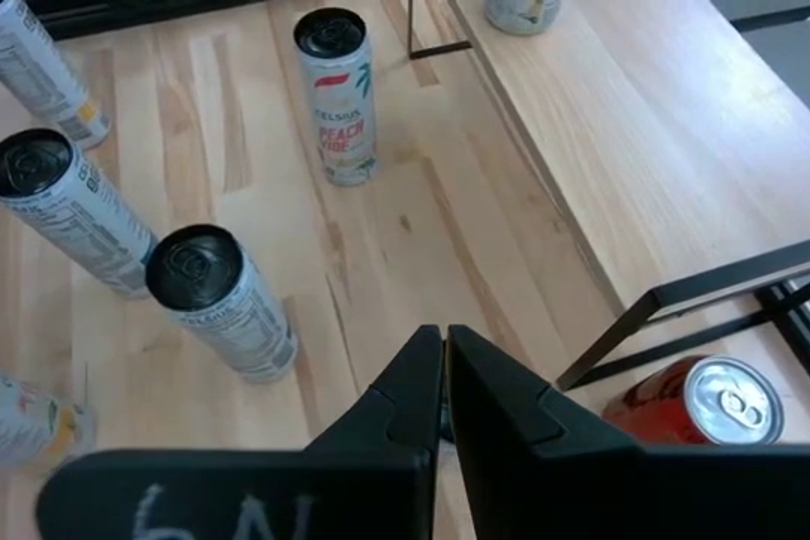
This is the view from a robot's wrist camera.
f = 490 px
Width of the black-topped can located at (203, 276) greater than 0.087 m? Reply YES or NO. NO
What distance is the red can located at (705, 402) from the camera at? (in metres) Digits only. 0.279
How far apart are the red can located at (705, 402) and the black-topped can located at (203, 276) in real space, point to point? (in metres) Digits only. 0.295
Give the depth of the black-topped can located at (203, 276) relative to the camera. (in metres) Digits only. 0.271
